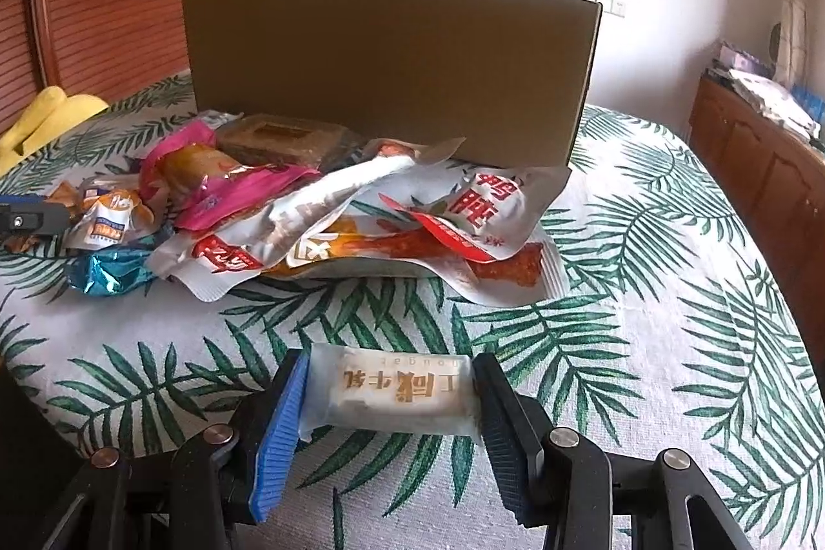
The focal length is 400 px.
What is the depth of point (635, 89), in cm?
165.8
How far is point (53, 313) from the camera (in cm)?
14.1
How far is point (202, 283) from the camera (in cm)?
10.7
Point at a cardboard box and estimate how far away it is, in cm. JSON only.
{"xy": [384, 54], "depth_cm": 22.5}
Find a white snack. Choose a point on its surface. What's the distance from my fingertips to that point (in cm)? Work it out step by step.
Where the fingertips would meet: pixel (392, 366), depth ≈ 12.9 cm
White snack: pixel (355, 389), depth ≈ 10.4 cm
Forward = object depth − fingertip depth = 10.4 − 12.9 = -2.5 cm
Right of the fingertips ≈ -1.1 cm
Down from the fingertips ≈ 0.0 cm
Straight-line distance = √(forward² + right² + down²) = √((-2.5)² + (-1.1)² + 0.0²) = 2.7 cm
